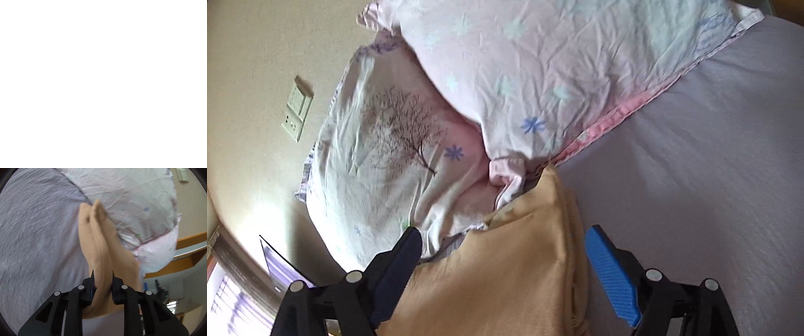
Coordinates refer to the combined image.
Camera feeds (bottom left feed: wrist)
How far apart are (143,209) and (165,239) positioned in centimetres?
32.4

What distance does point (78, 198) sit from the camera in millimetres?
131

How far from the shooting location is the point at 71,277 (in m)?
0.097

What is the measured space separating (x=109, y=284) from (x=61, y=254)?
70 mm

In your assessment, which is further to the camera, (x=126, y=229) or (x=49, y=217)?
(x=126, y=229)

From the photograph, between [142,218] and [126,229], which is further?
[126,229]

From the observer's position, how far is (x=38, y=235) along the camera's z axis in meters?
0.067

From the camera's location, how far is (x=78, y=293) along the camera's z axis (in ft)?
0.213

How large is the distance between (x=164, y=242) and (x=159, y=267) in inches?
10.33

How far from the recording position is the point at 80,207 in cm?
13.5

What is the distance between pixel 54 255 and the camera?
84 mm

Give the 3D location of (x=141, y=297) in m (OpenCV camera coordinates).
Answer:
(0.038, 0.045, 0.064)

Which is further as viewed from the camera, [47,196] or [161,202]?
[161,202]

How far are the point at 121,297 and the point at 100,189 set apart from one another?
0.673ft

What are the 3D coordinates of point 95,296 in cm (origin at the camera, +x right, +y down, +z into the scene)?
(-0.8, 4.7, 7.5)

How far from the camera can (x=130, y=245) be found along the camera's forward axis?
343mm

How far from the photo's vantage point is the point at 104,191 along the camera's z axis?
0.145 meters
